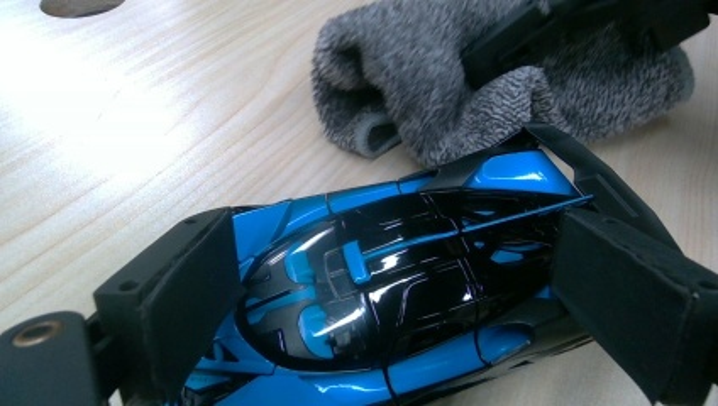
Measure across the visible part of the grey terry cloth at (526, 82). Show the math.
Real size: about 16.1 cm
Edge pixels: (312, 82), (691, 82)
Apparent size = 691 - 312 = 379 px
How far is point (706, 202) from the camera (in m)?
0.156
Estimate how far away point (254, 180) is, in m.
0.151
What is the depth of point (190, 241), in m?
0.073
